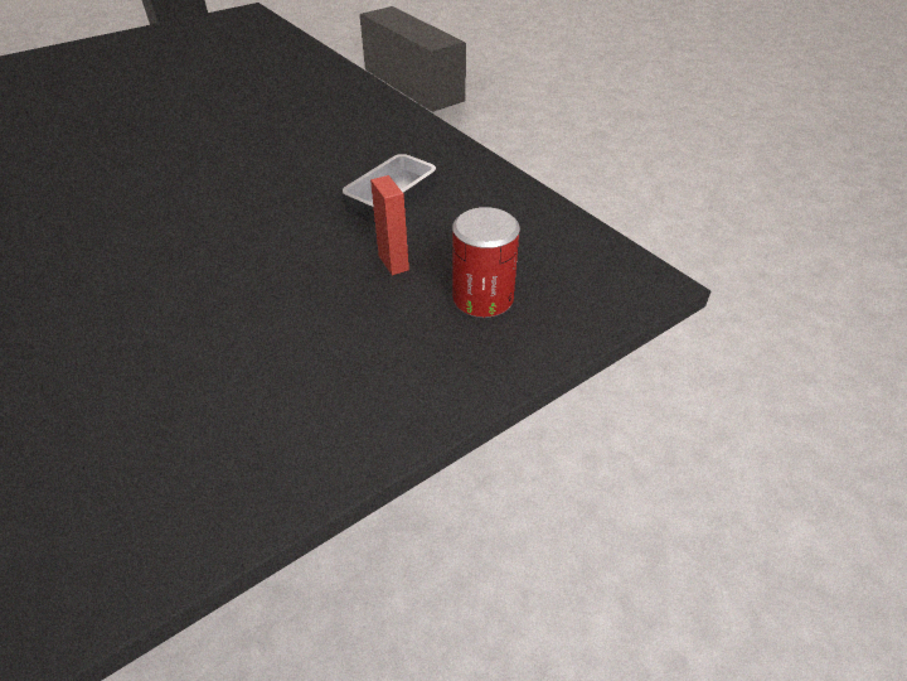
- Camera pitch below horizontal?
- 45°.
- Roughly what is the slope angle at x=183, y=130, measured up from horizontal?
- 0°.
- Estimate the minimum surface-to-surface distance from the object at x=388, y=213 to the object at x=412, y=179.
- 68 mm.
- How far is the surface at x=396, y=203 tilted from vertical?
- 0°.
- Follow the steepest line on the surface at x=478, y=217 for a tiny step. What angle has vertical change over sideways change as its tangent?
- 0°.
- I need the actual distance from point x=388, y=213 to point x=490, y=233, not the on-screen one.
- 135 mm.
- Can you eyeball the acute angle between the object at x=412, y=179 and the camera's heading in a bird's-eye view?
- 37°.
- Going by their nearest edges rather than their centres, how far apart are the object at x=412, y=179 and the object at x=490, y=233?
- 173 mm.
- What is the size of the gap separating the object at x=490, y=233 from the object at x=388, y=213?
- 72 mm.
